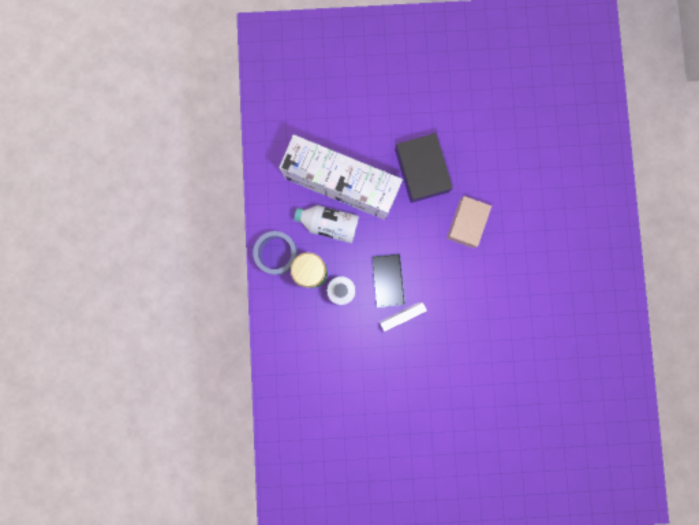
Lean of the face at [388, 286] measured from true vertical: 90°
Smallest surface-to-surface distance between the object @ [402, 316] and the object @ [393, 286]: 0.010 m
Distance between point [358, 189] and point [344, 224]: 0.085 m
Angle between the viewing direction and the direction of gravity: 4°
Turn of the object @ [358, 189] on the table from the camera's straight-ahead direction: 68°
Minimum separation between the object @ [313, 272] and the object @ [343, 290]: 0.015 m
